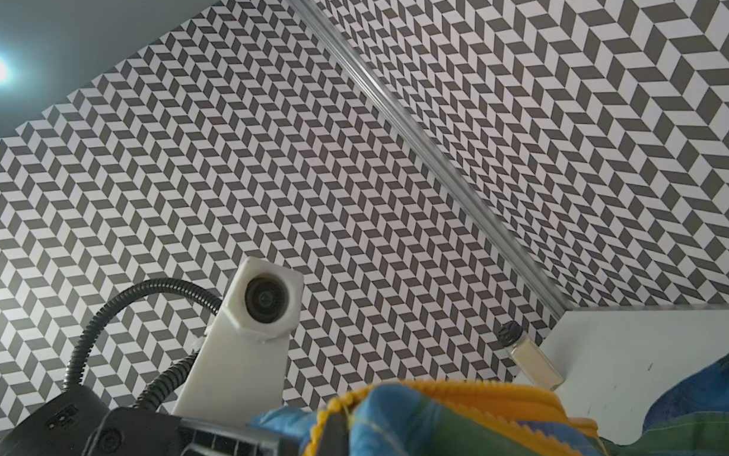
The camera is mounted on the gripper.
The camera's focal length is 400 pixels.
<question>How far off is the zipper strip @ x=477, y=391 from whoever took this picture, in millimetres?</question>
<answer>about 111 mm</answer>
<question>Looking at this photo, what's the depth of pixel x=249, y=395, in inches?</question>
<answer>about 7.3 in</answer>
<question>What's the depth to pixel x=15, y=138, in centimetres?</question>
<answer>about 64.2 cm</answer>
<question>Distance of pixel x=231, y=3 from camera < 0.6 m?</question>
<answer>nope</answer>
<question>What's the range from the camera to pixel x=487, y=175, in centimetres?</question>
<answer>about 77.8 cm</answer>
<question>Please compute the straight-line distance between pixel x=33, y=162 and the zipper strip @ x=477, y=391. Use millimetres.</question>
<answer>about 817 mm</answer>
